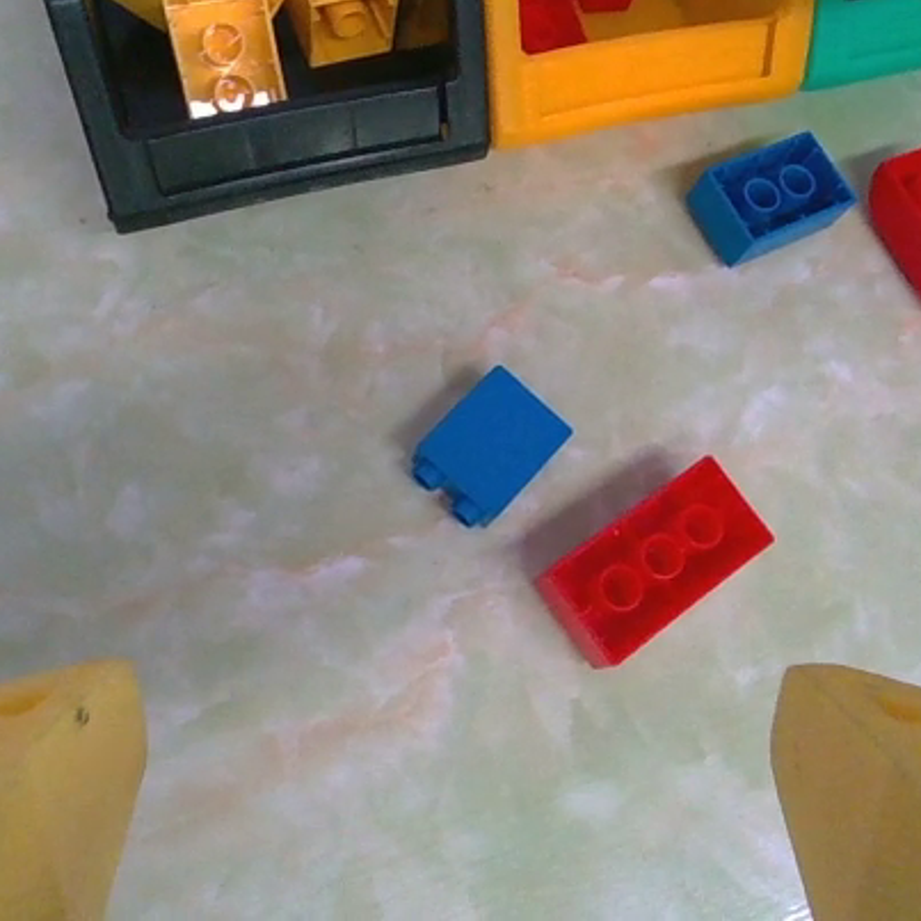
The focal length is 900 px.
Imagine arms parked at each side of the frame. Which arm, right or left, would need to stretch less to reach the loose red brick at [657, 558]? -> right
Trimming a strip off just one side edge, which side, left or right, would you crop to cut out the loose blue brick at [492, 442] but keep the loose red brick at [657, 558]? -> left
